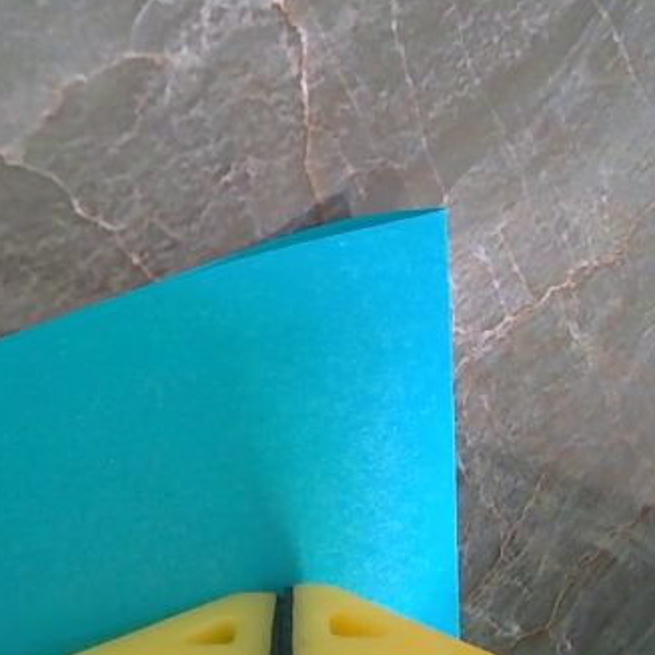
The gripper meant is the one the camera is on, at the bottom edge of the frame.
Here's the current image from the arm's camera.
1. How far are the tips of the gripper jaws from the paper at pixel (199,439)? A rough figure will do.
Roughly 3 centimetres.
